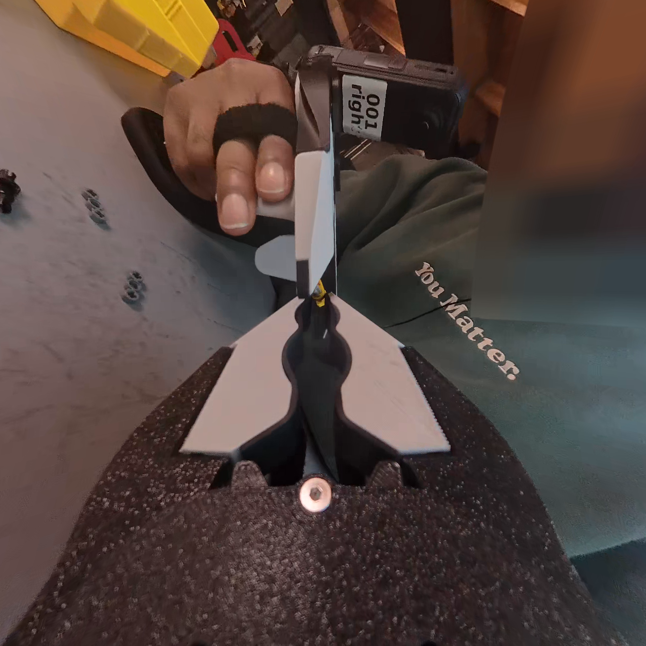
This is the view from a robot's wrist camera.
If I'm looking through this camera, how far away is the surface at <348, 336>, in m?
0.102 m

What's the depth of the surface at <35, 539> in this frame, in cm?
8.0 cm

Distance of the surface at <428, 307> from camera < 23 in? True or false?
true

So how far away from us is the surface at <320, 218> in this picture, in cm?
11.9 cm

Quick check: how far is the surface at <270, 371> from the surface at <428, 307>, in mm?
204 mm

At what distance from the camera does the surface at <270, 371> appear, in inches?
3.4 in

